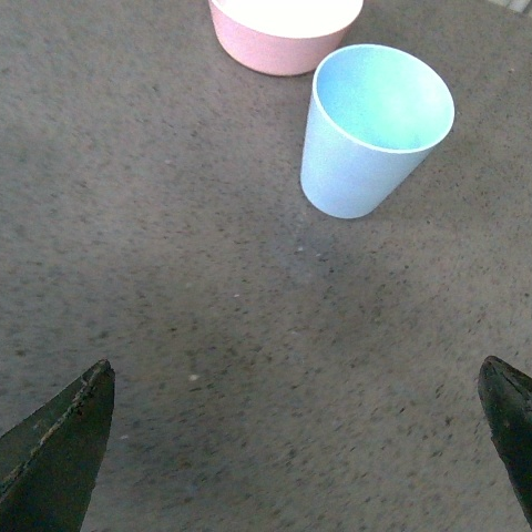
How much further along its pointing direction must the tool tip go to reach the level of the pink bowl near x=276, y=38?
[A] 29 in [B] 18 in [C] 49 in [D] 11 in

[D]

pointing line of jaws within 1 in of the pink bowl
[A] No [B] Yes

[A]

